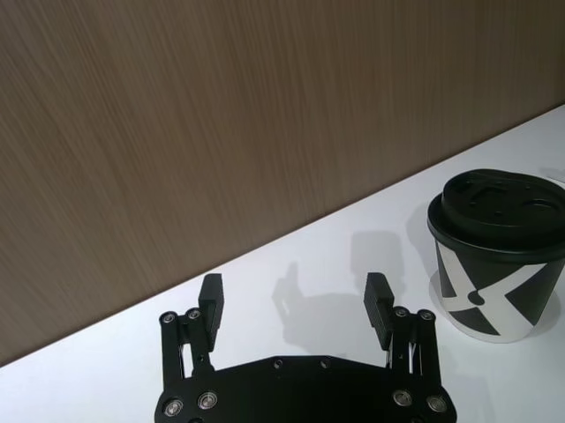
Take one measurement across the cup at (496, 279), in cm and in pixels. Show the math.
Actual size ≈ 12.4 cm
Edge pixels: (496, 170), (496, 341)
Size in the image = 341 − 170 = 171 px
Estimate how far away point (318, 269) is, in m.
0.369
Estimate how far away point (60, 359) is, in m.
0.331
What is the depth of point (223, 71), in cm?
33.2
